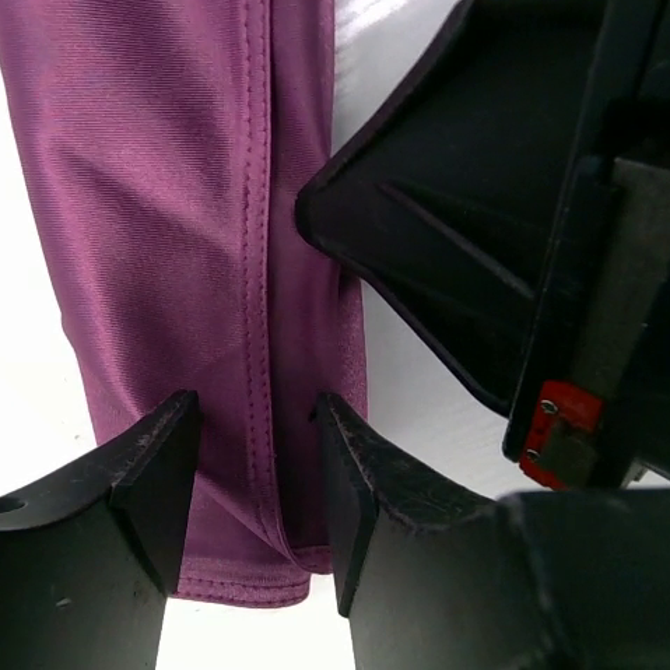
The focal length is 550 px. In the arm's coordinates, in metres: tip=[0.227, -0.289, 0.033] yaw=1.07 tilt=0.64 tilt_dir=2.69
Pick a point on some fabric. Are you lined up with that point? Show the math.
Fabric: pixel (169, 116)
Where the gripper would land if it went straight down: (256, 401)
Error right in the image ≈ -0.020 m
Error up in the image ≈ 0.074 m
Image right, in the arm's axes = (cos(yaw), sin(yaw)) = (cos(1.07), sin(1.07)) = (0.480, 0.877)
Image up, in the arm's axes = (-sin(yaw), cos(yaw)) = (-0.877, 0.480)
Move = error right × image right + error up × image up = -0.020 × (0.480, 0.877) + 0.074 × (-0.877, 0.480) = (-0.074, 0.018) m
Target = tip + move = (0.227, -0.289) + (-0.074, 0.018) = (0.153, -0.271) m
Length of the move = √((-0.074)² + 0.018²) = 0.076 m
Lined up (within 0.02 m)? 0.076 ≥ 0.02, so no
